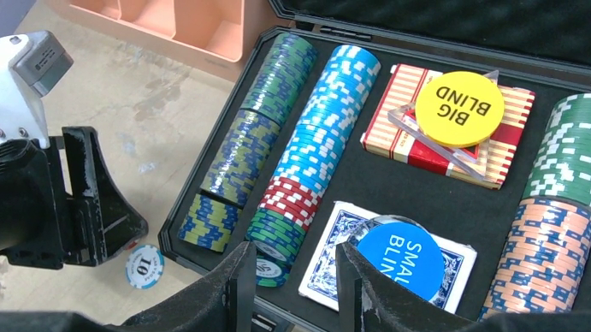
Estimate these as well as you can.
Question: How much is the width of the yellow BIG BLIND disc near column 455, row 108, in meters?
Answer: 0.050 m

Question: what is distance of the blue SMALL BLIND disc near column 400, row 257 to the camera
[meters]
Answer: 0.209 m

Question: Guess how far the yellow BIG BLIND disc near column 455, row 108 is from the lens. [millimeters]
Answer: 221 mm

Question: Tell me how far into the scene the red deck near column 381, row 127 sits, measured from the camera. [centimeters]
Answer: 24.8 cm

